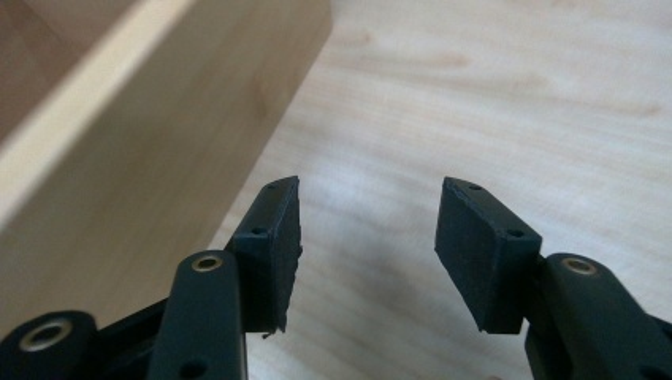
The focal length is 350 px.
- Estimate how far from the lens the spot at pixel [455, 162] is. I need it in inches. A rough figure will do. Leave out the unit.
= 6
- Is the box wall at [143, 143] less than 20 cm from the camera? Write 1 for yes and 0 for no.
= 1
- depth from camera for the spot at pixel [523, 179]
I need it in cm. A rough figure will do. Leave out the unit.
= 14
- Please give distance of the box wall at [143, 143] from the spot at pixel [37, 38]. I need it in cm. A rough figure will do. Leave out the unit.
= 8
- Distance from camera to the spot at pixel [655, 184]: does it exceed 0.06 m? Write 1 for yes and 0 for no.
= 1
